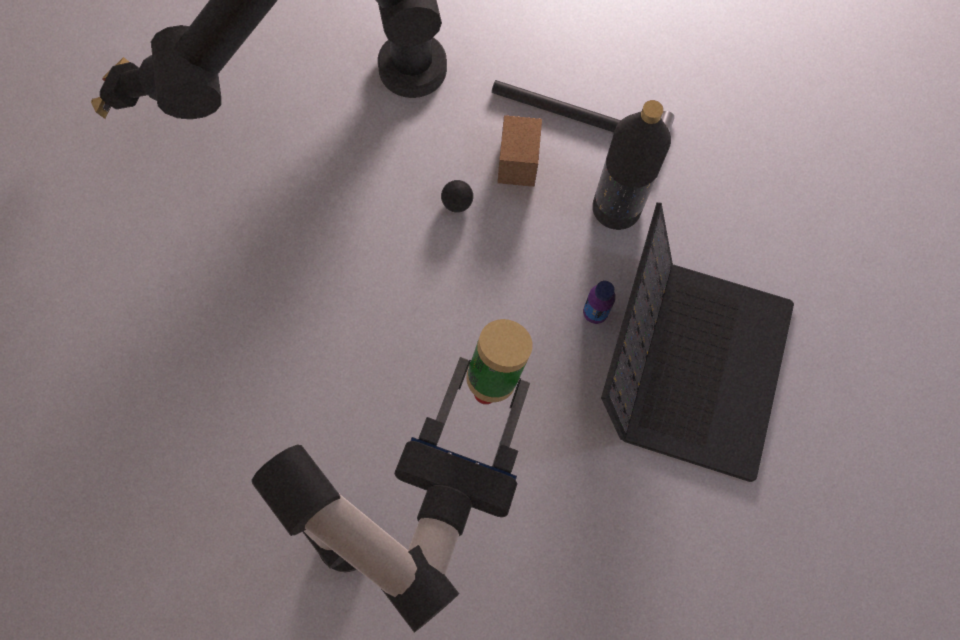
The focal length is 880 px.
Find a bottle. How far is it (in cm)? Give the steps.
Position in the image: (498, 360)
Endpoints: (473, 353), (522, 371)
Size in the image = sqrt((522 - 473)**2 + (371 - 353)**2) = 52 px
Real size ~ 6.1 cm
Distance from the camera = focal length * real size / size in the image = 880 * 6.1 / 52 = 103.2 cm
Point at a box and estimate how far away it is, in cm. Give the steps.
Position in the image: (519, 151)
Endpoints: (516, 184), (523, 117)
Size in the image = sqrt((523 - 516)**2 + (184 - 117)**2) = 67 px
Real size ~ 11.5 cm
Distance from the camera = focal length * real size / size in the image = 880 * 11.5 / 67 = 151.0 cm
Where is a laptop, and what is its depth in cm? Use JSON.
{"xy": [696, 363], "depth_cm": 145.1}
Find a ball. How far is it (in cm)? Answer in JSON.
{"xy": [457, 196], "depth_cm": 150.0}
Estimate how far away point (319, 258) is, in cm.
151.3
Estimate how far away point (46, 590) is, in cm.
131.9
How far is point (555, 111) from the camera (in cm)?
160.5
